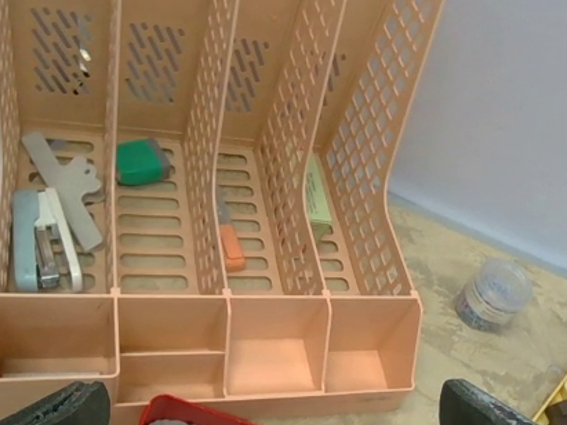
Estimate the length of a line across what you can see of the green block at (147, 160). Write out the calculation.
Real size ≈ 4.8 cm
Endpoints: (117, 167), (165, 157)
Size in the image = √((165 - 117)² + (167 - 157)²) = 49 px
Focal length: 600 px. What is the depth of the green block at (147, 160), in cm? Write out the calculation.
Distance from the camera = focal length × real size / size in the image = 600 × 4.8 / 49 = 58.8 cm
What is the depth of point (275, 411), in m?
0.477
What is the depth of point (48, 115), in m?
0.572
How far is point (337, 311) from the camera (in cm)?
48.4
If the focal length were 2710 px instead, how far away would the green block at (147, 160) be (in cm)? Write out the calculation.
Distance from the camera = focal length × real size / size in the image = 2710 × 4.8 / 49 = 265.5 cm
